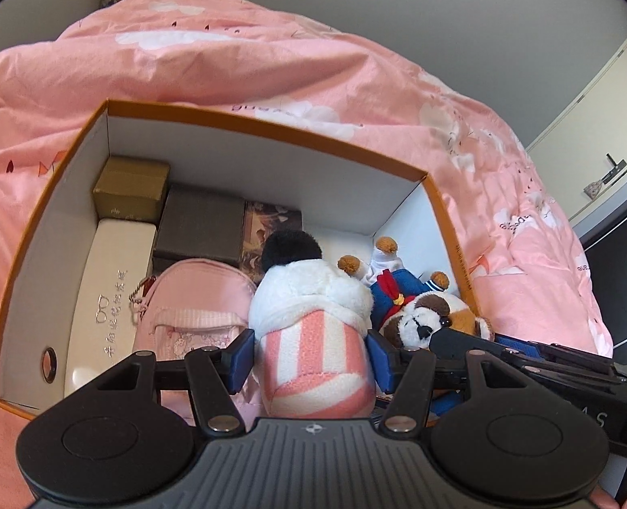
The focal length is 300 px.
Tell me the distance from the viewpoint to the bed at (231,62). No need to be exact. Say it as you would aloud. Thirty-one centimetres.
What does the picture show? A black gripper reaches into an open box of plush toys, a pink pouch and smaller boxes, resting on pink patterned bedding.
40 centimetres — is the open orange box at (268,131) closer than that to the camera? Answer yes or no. Yes.
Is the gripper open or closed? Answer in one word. Open
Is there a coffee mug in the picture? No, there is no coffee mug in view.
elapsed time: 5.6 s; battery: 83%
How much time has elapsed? 5.6 s
